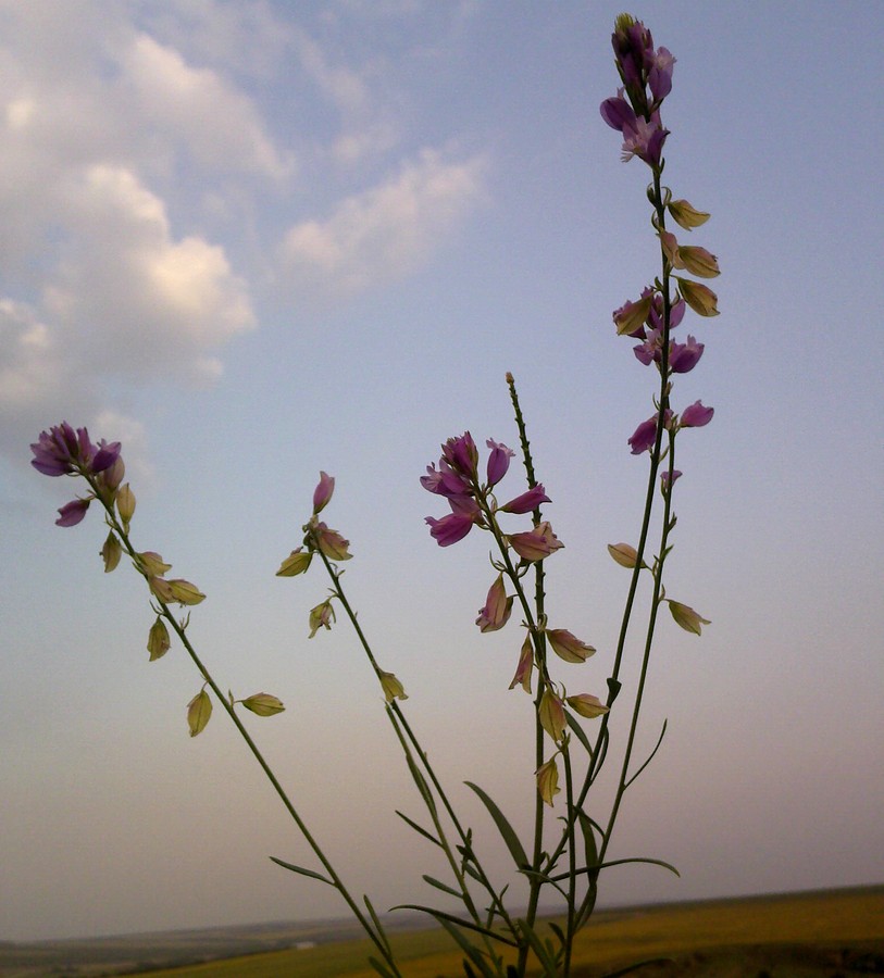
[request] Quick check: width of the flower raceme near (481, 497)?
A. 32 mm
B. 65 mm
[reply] A. 32 mm
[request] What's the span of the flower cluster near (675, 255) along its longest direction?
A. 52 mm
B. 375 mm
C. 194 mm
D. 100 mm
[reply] D. 100 mm
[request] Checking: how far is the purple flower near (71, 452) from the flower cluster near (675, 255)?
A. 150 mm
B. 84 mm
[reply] A. 150 mm
